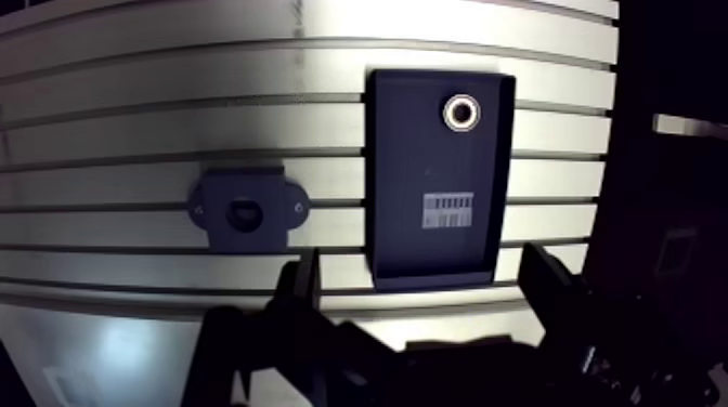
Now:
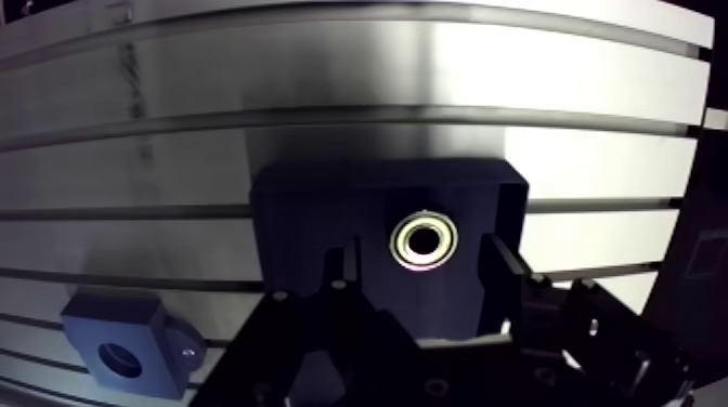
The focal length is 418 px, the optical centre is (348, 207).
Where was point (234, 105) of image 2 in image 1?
[359, 34]
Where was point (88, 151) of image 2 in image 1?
[254, 56]
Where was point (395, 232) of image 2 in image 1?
[446, 108]
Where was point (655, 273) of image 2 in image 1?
[603, 163]
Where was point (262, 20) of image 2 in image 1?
out of view
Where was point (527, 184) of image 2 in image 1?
[515, 78]
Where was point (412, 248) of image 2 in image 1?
[455, 117]
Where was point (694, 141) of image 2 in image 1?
[614, 74]
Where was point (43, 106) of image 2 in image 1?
[223, 25]
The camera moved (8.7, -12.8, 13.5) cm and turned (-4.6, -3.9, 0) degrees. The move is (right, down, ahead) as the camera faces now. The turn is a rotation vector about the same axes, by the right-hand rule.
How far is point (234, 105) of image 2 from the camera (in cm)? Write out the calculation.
Same point in image 1: (359, 34)
Lens distortion: too large to triangulate
Estimated depth ≈ 19.0 cm
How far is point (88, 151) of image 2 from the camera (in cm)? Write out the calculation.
Same point in image 1: (254, 56)
Lens distortion: too large to triangulate
Estimated depth ≈ 20.0 cm
